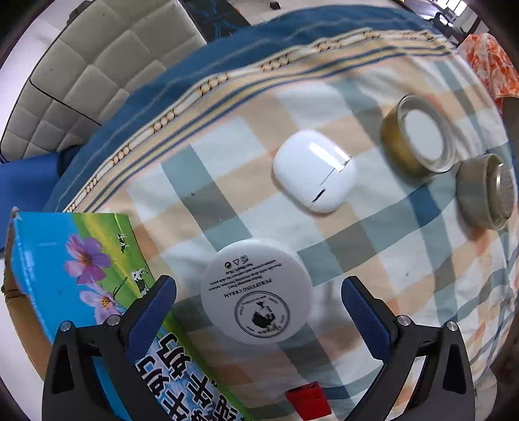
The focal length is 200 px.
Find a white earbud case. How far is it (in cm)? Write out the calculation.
Location: (313, 170)
Edges: (281, 145), (346, 197)
Size in the image = sqrt((346 - 281)^2 + (197 - 145)^2) = 83 px
Real size: about 5.6 cm
Depth = focal length * real size / size in the image = 200 * 5.6 / 83 = 13.5 cm
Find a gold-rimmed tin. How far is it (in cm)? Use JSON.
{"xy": [418, 136], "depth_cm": 10.6}
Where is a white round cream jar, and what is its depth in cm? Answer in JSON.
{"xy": [256, 295], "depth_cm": 11.0}
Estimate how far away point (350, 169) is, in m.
0.120
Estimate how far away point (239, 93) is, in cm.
13.3
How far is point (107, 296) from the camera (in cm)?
9.7
